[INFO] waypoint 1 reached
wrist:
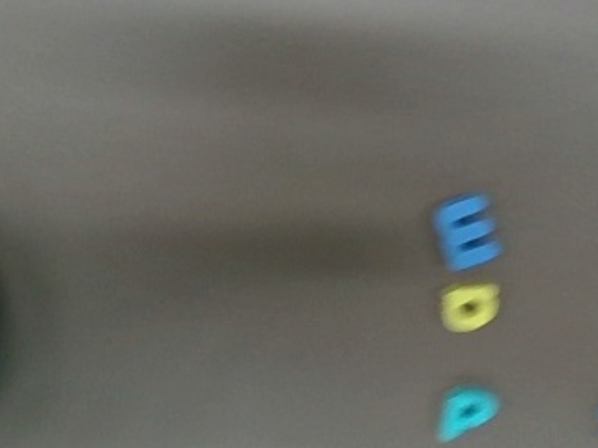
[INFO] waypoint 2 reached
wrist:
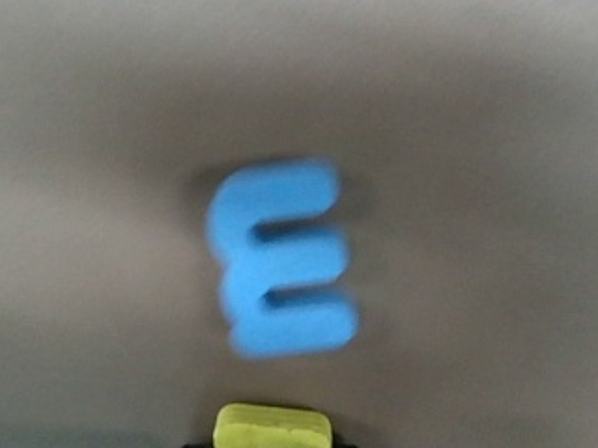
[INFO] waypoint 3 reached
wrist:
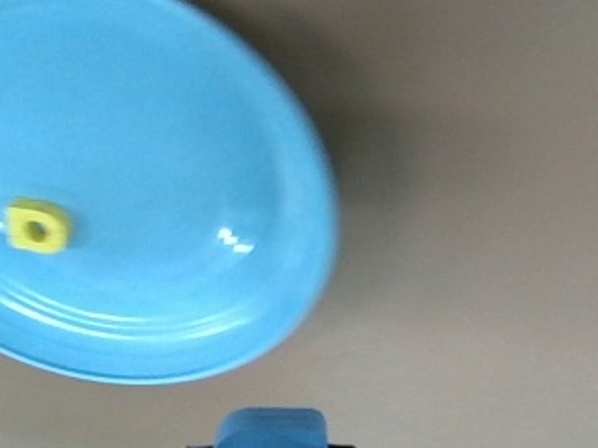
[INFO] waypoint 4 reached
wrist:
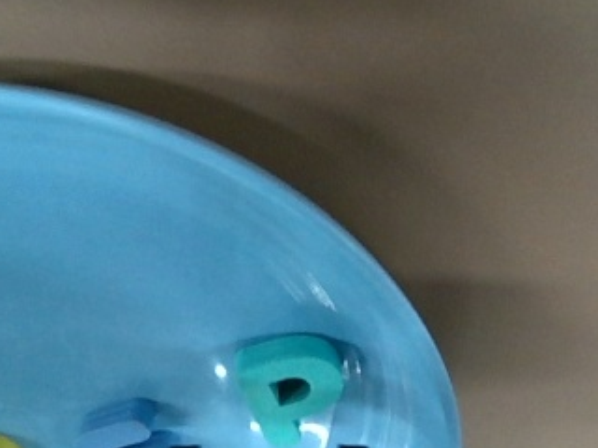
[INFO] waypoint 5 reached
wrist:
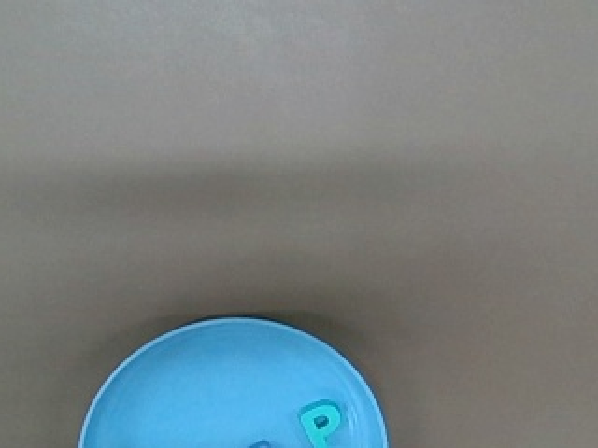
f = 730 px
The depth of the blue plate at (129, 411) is 0.471 m.
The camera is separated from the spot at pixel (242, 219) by 0.460 m.
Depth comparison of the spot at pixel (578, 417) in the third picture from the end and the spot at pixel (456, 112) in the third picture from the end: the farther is the spot at pixel (578, 417) in the third picture from the end.
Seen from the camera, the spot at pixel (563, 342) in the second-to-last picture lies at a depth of 0.184 m.
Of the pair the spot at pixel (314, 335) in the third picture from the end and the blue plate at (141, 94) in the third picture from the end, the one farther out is the spot at pixel (314, 335) in the third picture from the end.
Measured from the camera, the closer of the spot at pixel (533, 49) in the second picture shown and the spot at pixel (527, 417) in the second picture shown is the spot at pixel (533, 49) in the second picture shown.
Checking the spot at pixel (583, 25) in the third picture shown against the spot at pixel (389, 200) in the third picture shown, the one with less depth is the spot at pixel (583, 25) in the third picture shown.
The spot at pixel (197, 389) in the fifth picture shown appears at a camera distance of 0.476 m.
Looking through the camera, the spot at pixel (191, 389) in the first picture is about 0.404 m away.
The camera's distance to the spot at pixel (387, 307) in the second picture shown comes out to 0.148 m.
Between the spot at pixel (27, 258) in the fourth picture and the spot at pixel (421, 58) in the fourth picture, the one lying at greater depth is the spot at pixel (27, 258) in the fourth picture.
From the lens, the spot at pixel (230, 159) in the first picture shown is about 0.354 m away.
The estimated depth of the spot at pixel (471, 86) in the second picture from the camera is 0.131 m.
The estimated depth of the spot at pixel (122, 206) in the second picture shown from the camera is 0.142 m.
